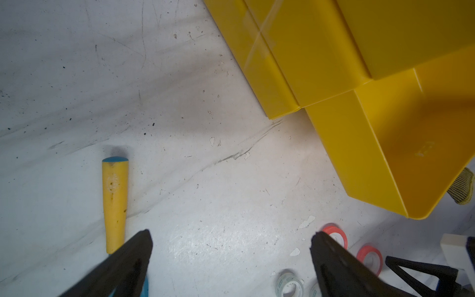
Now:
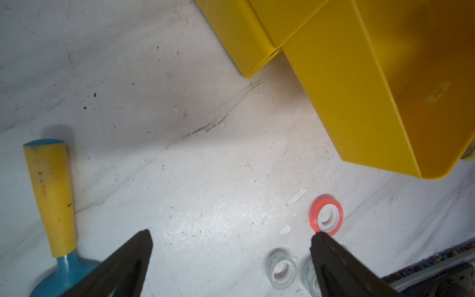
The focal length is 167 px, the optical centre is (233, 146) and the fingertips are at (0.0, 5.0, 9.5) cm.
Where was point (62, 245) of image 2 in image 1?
[115, 244]
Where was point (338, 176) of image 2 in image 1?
[344, 208]
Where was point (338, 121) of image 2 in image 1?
[345, 166]
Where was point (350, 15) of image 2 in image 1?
[355, 105]
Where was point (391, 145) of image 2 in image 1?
[385, 190]
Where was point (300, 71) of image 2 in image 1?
[318, 126]
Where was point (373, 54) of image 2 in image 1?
[371, 129]
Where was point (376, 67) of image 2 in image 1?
[373, 138]
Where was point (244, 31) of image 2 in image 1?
[276, 91]
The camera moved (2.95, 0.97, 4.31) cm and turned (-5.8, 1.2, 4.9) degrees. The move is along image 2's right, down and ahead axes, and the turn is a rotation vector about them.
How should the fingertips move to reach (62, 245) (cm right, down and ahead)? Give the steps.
Same point in image 1: (115, 244)
Lens distortion: small
Corrected for the turn = (115, 244) rotated by (5.8, -1.2, -4.9) degrees = (124, 233)
Disparity in x = 124 - 62 = 62 px
Pixels from centre = 124 - 233 = -109 px
Depth = (focal length * move right - pixels from centre * move ahead) / disparity = (167 * 2.95 - (-109) * 4.31) / 62 = (492.65 - (-469.79)) / 62 = 962.44 / 62 = 15.5 cm
Right of the camera ~ -15.9 cm
Down from the camera ~ 8.7 cm
Offset = (right, down, depth) - fingertips = (-15.9, 8.7, 15.5) - (0.0, 5.0, 9.5) = (-15.9, 3.7, 6.0) cm
Would the fingertips close on that exact spot? no
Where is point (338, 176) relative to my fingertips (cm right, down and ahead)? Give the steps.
Same point in image 1: (344, 208)
Lens distortion: small
Corrected for the turn = (344, 208) rotated by (5.8, -1.2, -4.9) degrees = (340, 180)
Disparity in y = 180 - 176 = 4 px, too small to triangulate
Estimated depth ~ 25.8 cm
Right of the camera ~ 16.3 cm
Down from the camera ~ 4.4 cm
Offset = (right, down, depth) - fingertips = (16.3, 4.4, 25.8) - (0.0, 5.0, 9.5) = (16.3, -0.6, 16.3) cm
Would the fingertips close on that exact spot? no
